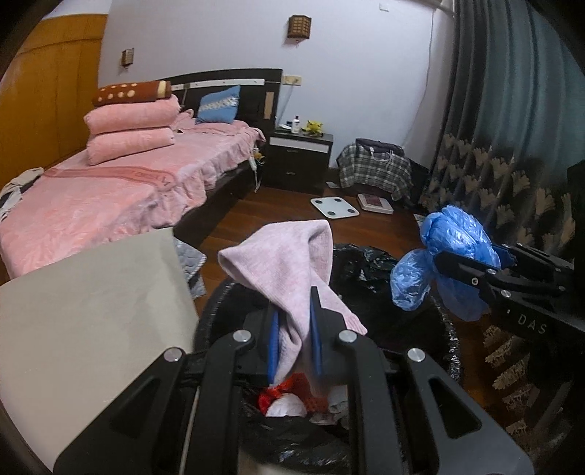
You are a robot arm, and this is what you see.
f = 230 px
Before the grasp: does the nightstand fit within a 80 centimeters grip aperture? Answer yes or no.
yes
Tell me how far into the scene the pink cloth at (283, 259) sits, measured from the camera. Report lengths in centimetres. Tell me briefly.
The distance from the camera to the pink cloth at (283, 259) is 11.6 centimeters.
